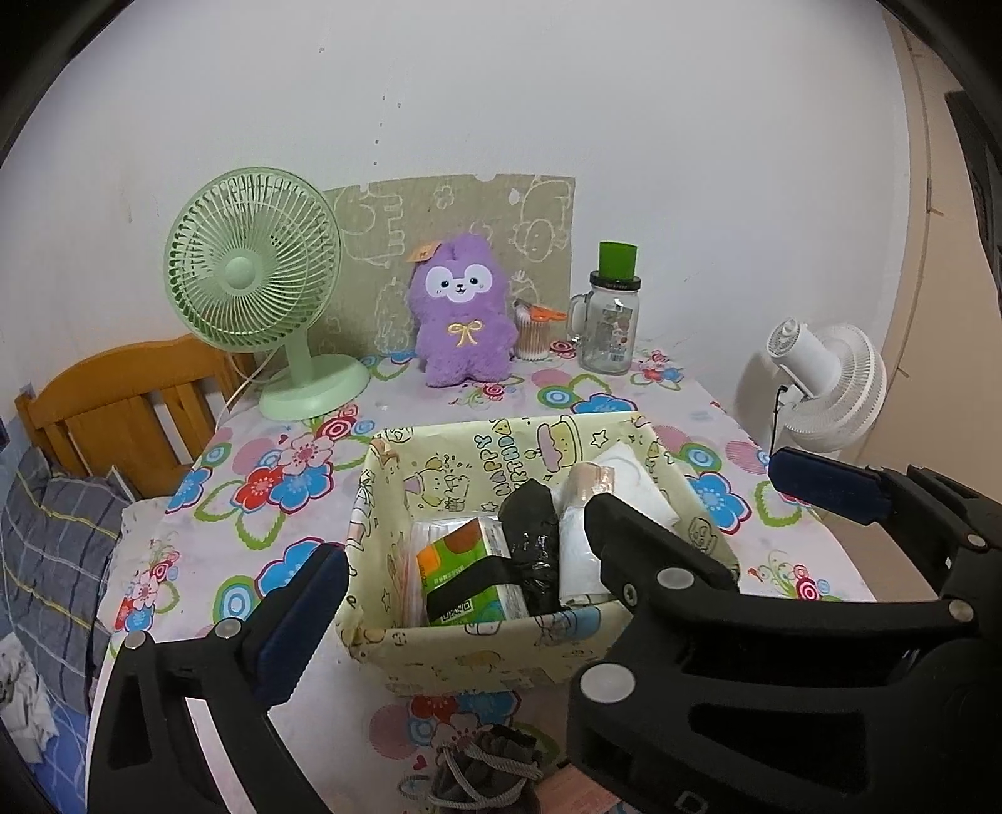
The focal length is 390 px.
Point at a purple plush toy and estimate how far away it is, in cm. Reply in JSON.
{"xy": [463, 312], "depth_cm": 47.7}
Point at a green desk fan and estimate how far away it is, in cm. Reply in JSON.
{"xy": [257, 282], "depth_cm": 30.8}
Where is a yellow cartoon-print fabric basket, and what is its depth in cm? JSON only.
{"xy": [538, 652], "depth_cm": 15.3}
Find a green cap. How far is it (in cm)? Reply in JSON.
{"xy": [618, 260], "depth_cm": 45.0}
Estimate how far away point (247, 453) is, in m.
0.39
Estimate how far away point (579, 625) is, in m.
0.14
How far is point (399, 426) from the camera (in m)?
0.44
